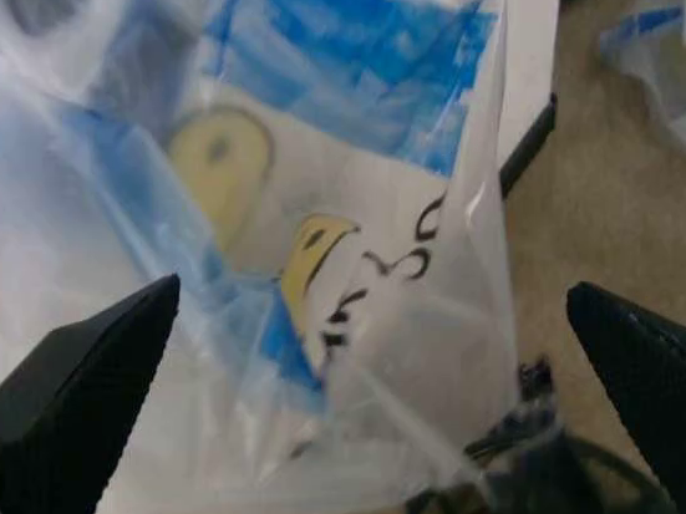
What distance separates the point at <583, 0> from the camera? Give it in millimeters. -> 797mm.
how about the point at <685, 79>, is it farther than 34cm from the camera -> Yes.
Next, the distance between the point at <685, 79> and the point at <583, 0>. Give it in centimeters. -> 25.4cm.
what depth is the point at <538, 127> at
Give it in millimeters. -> 687mm.
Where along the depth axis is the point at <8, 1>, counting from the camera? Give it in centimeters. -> 18.9cm.
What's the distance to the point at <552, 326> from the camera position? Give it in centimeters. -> 61.1cm.
